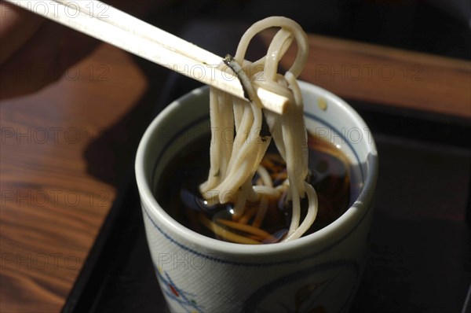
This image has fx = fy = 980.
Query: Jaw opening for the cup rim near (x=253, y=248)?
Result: approximately 7.4cm
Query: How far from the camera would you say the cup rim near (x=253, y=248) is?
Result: approximately 30.2cm
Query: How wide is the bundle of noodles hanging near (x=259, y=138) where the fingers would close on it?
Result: approximately 3.2cm
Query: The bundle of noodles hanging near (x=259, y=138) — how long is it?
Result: approximately 7.7cm
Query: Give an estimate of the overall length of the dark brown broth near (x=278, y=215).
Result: approximately 7.5cm
